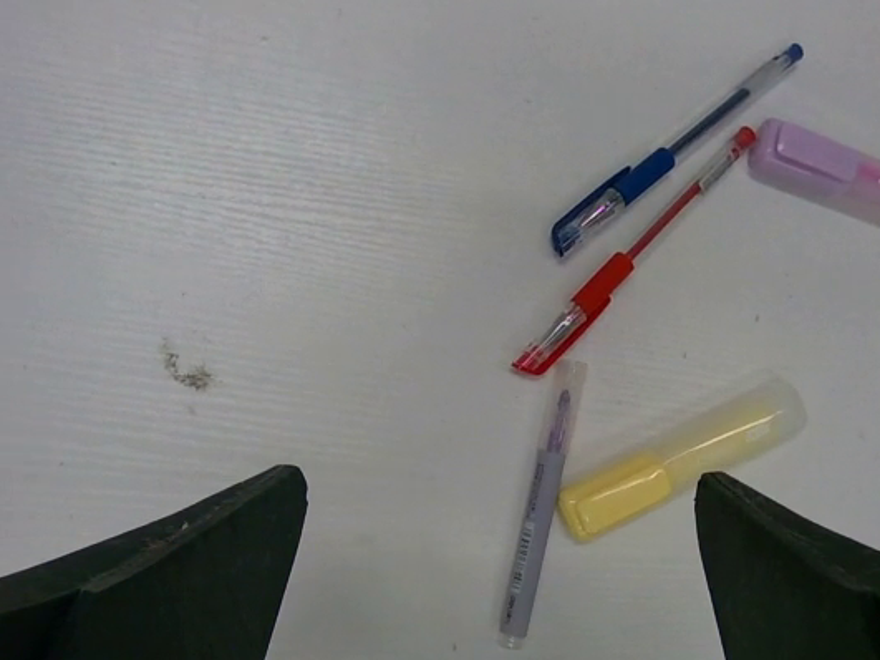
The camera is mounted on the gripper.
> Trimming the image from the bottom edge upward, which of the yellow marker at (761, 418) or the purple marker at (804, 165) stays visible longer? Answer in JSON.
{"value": "the purple marker"}
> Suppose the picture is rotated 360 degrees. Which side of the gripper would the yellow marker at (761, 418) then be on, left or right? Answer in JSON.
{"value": "right"}
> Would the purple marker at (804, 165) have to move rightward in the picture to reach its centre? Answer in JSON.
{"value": "no"}
